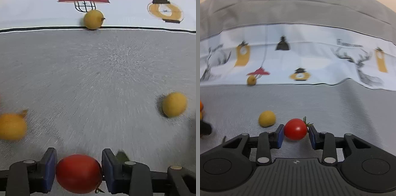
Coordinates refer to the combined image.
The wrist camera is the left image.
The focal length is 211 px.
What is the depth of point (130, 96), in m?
0.23
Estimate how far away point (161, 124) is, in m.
0.22
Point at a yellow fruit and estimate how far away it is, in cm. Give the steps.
Location: (10, 126)
Endpoints: (10, 113), (10, 141)
Size in pixels = 141 - 113 = 28 px
True size: about 2.7 cm
Depth = focal length * true size / size in pixels = 211 * 2.7 / 28 = 20.3 cm
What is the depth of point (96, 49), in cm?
26.4
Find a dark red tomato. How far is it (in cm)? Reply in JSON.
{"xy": [78, 173], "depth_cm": 12.4}
